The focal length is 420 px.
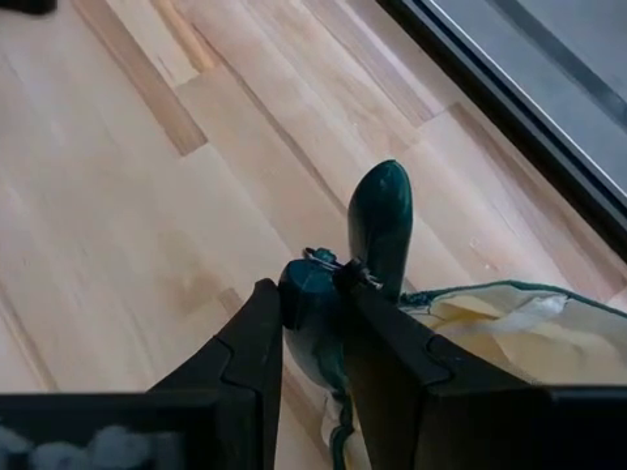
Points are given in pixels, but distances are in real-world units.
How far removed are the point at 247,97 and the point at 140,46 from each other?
0.310 ft

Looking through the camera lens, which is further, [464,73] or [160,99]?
[464,73]

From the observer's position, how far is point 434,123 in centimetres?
32.4

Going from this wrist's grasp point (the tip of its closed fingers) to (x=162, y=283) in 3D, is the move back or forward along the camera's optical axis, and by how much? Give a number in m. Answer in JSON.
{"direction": "forward", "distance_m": 0.154}

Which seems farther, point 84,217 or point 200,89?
point 200,89

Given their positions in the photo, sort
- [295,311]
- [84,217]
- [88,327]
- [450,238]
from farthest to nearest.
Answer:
[450,238]
[84,217]
[88,327]
[295,311]

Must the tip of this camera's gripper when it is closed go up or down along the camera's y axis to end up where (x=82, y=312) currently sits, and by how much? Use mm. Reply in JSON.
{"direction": "down", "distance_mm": 30}

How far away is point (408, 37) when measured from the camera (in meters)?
0.35

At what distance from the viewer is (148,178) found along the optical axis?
0.932 feet

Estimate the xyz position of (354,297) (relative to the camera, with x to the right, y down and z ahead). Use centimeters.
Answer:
(0.9, 1.4, 9.7)

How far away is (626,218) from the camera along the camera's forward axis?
30.2 cm

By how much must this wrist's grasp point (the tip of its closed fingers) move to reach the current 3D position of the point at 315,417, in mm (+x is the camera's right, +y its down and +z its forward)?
(-1, 89, 141)

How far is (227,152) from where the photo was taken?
297 millimetres

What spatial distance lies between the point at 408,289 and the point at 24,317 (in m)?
0.24

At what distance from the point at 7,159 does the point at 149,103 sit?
10.5cm

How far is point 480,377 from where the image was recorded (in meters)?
0.06

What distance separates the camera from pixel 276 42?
331 mm

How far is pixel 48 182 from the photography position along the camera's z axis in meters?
0.27

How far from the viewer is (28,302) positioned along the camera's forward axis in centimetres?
25.0

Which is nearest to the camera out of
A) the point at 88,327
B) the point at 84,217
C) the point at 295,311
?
the point at 295,311

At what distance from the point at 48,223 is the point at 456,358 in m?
0.28

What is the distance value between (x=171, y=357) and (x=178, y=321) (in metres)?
0.02

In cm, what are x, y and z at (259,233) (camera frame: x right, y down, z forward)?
(-3.7, -0.1, 28.2)

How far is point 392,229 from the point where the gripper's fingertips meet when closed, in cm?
2.7

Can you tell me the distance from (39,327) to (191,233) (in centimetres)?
10.8

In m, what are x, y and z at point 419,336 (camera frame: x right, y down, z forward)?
(0.018, 0.018, 0.076)

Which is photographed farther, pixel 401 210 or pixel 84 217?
pixel 84 217
